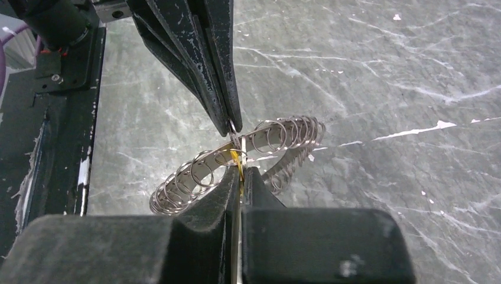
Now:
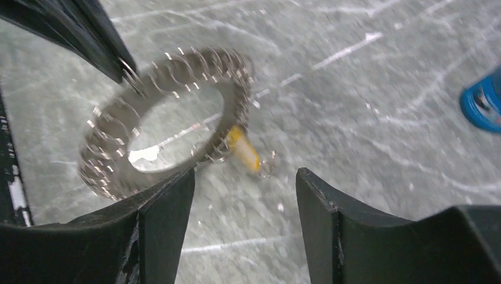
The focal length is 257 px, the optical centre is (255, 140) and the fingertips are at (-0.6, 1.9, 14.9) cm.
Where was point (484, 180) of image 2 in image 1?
out of view
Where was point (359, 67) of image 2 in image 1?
[423, 152]
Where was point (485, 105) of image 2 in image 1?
out of view
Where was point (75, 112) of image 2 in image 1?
[151, 115]
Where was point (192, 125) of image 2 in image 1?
[247, 159]
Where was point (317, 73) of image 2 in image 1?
[378, 145]
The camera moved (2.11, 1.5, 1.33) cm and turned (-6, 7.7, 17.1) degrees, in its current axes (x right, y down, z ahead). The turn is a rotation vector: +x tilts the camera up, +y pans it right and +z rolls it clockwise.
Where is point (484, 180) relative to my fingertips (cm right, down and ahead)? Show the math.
In image 1: out of view, so can't triangulate
Estimated depth ≈ 25.2 cm
Right of the camera ≈ 22.8 cm
Down from the camera ≈ 4.0 cm
From the fingertips = (right, down, depth) - fingertips = (22.8, 4.0, 25.2) - (-0.6, 1.9, 14.9) = (23.4, 2.1, 10.3) cm
Between the fingers? no
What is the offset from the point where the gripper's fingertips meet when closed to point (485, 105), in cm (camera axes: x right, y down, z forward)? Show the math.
In image 1: out of view, so can't triangulate
Estimated depth ≈ 24.6 cm
Right of the camera ≈ 22.3 cm
Down from the camera ≈ -3.4 cm
From the fingertips = (right, down, depth) - fingertips = (22.3, -3.4, 24.6) - (-0.6, 1.9, 14.9) = (22.9, -5.3, 9.7) cm
Between the fingers? no
